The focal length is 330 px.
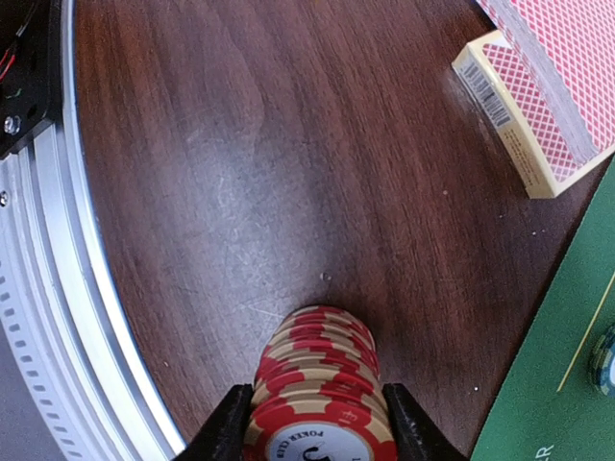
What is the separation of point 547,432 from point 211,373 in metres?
0.174

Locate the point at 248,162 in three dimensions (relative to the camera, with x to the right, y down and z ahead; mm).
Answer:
(-25, -26, 126)

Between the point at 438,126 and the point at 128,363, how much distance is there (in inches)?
7.19

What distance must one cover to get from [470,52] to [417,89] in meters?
0.027

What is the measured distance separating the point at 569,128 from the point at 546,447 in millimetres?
160

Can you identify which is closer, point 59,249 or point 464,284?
point 464,284

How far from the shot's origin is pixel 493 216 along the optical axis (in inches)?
4.59

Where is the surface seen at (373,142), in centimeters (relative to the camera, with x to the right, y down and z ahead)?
(2.3, -3.3, 12.0)

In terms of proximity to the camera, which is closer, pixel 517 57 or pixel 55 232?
pixel 517 57

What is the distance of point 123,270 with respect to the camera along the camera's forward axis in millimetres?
137

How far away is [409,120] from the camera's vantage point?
4.65 inches

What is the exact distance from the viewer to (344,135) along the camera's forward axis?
0.121 m

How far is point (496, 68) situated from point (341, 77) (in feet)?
0.197

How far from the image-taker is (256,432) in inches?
2.57

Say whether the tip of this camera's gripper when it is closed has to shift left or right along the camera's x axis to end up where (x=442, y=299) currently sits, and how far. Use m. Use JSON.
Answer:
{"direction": "right", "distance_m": 0.050}

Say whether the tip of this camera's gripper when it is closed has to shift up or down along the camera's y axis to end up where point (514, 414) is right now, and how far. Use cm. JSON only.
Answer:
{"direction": "down", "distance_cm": 3.5}

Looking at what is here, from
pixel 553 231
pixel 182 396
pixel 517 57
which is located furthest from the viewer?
pixel 182 396

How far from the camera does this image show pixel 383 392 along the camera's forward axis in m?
0.083

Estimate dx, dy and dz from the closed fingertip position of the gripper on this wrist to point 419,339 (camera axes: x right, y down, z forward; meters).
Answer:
(0.042, -0.009, 0.031)

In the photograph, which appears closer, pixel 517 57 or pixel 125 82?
pixel 517 57

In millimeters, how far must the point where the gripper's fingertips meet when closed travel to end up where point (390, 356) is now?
45

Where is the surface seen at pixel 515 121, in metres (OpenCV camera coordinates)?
(0.072, -0.038, 0.096)

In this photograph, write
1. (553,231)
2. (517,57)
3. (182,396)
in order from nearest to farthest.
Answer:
(517,57) < (553,231) < (182,396)

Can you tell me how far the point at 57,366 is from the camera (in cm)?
14.5

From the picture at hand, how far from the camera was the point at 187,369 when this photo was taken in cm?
13.6

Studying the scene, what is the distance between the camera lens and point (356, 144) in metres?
0.121

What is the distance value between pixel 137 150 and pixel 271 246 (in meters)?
0.077
